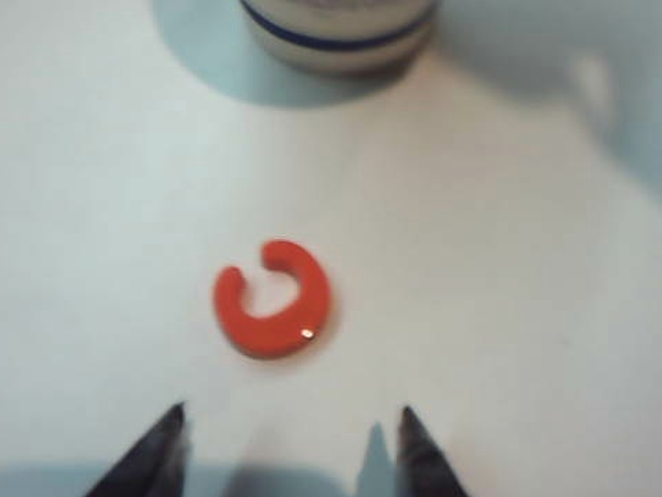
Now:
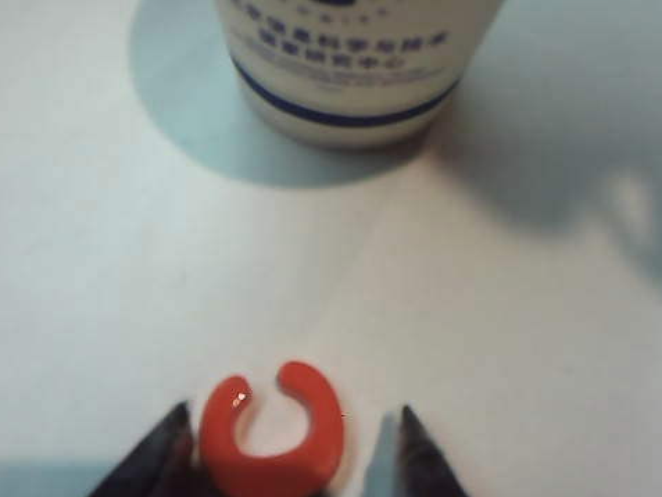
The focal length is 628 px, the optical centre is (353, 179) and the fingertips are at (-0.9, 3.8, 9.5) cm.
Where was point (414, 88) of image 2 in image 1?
[393, 10]
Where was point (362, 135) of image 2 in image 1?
[353, 59]
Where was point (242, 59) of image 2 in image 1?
out of view
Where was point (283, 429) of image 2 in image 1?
[278, 295]
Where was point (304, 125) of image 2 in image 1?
[303, 53]
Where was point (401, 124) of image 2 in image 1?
[386, 48]
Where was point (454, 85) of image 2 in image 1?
[431, 10]
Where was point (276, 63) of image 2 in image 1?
out of view
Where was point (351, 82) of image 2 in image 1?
[339, 6]
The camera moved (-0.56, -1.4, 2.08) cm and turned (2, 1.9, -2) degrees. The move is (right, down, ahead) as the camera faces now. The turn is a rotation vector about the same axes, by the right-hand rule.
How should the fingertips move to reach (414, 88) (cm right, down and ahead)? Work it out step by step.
In image 1: (393, 10)
Lens distortion: small
Without the rotation = (393, 10) rotated by (-2, -1.9, 2) degrees = (377, 35)
Disparity in y = 35 - 88 = -53 px
Pixels from centre = 35 - 179 = -144 px
Depth = (focal length × move down - pixels from centre × move ahead) / disparity = (628 × (-1.4) - (-144) × 2.08) / (-53) = (-879.2 - (-299.52)) / (-53) = -579.68 / (-53) = 10.9 cm
Right of the camera = (x - centre x) × depth / focal length = (414 - 353) × 10.9 / 628 = 1.1 cm
Down from the camera = (y - centre y) × depth / focal length = (88 - 179) × 10.9 / 628 = -1.6 cm
From the fingertips = (right, down, depth) - fingertips = (1.1, -1.6, 10.9) - (-0.9, 3.8, 9.5) = (2.0, -5.4, 1.4) cm
Between the fingers? no
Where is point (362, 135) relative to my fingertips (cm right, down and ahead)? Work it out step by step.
In image 1: (353, 59)
Lens distortion: small
Without the rotation = (353, 59) rotated by (-2, -1.9, 2) degrees = (336, 81)
Disparity in y = 81 - 135 = -54 px
Pixels from centre = 81 - 179 = -98 px
Depth = (focal length × move down - pixels from centre × move ahead) / disparity = (628 × (-1.4) - (-98) × 2.08) / (-54) = (-879.2 - (-203.84)) / (-54) = -675.36 / (-54) = 12.5 cm
Right of the camera = (x - centre x) × depth / focal length = (362 - 353) × 12.5 / 628 = 0.2 cm
Down from the camera = (y - centre y) × depth / focal length = (135 - 179) × 12.5 / 628 = -0.9 cm
From the fingertips = (right, down, depth) - fingertips = (0.2, -0.9, 12.5) - (-0.9, 3.8, 9.5) = (1.1, -4.7, 3.0) cm
Between the fingers? no
